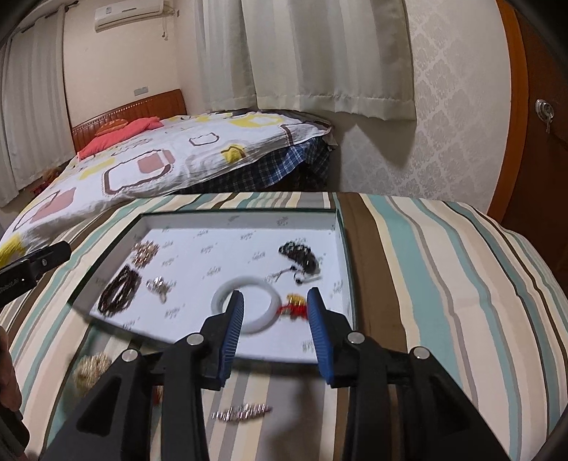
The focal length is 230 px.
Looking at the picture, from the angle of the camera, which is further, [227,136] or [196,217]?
[227,136]

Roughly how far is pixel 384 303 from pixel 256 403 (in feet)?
0.53

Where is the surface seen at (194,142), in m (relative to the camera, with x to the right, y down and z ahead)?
(-0.336, -0.340, 0.761)

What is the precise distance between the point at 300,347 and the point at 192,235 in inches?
9.30

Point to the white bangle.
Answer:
[244, 305]

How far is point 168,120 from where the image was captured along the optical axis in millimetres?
1976

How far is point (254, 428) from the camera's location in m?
0.12

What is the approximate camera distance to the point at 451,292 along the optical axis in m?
0.21

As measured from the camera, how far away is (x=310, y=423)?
0.12m

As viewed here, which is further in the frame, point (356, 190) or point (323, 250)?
point (356, 190)

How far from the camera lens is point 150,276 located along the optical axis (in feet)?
0.85

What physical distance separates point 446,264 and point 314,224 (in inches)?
7.94

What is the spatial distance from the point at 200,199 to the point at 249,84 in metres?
1.02

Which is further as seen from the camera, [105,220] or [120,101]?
[120,101]

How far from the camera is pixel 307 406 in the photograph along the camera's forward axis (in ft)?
0.44

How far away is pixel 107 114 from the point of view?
5.411ft

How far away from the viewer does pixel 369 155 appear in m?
0.84

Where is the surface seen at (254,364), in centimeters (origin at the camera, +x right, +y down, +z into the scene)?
(-2.5, 11.6, 16.7)
